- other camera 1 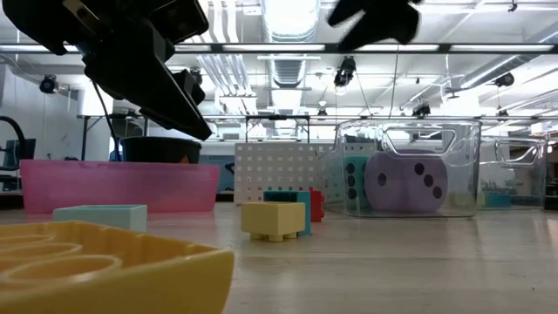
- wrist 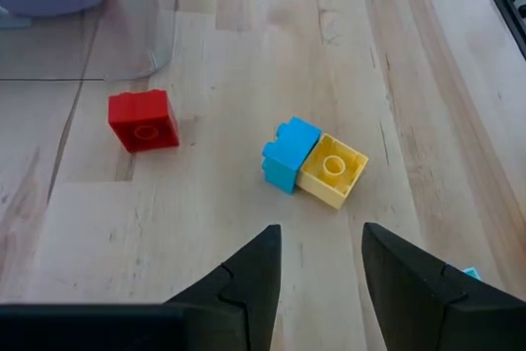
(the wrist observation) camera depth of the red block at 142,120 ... 17.8 centimeters.
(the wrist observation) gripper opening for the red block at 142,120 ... 3.2 centimeters.
